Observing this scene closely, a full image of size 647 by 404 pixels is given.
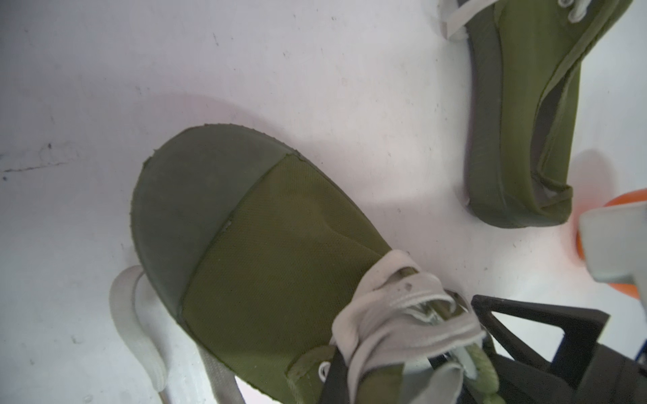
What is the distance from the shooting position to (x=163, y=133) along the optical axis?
123mm

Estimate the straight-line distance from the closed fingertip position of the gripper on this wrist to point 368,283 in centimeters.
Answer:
2.6

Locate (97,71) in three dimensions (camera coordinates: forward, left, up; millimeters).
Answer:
(113, 120, 66)

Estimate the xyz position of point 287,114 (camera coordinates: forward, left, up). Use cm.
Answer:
(14.6, 3.2, 5.9)

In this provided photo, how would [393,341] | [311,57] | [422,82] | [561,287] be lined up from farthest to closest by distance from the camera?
[561,287] → [422,82] → [311,57] → [393,341]

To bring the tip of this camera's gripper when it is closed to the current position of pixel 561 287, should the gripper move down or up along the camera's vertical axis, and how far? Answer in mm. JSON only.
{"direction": "down", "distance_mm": 30}

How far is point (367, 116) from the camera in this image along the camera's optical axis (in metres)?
0.166

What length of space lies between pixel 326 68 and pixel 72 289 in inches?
7.21

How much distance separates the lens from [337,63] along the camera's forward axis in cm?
15.6

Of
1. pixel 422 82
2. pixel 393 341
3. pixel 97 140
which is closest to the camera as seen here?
pixel 393 341

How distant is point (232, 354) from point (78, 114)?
13.3 centimetres

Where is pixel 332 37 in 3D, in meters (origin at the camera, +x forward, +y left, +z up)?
(0.154, 0.004, 0.112)

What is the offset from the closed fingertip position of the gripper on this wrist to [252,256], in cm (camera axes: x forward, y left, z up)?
(2.1, 4.4, 2.9)

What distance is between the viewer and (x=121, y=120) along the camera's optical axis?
0.383ft

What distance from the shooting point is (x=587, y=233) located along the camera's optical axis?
245mm

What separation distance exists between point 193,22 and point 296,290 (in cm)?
14.9

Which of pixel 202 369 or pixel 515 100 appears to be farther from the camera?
pixel 515 100

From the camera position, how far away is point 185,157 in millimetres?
119

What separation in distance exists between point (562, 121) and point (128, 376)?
0.317 metres

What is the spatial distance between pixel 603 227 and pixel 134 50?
409mm

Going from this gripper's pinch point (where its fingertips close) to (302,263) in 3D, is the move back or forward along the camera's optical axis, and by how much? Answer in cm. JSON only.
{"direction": "forward", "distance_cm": 2.2}

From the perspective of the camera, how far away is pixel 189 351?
5.10 inches

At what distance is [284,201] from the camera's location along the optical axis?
12.5 cm

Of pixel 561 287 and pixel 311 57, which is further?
pixel 561 287

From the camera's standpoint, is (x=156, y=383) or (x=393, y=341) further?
(x=156, y=383)

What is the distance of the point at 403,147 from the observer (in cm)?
17.8

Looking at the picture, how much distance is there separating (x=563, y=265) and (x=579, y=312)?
0.148 metres
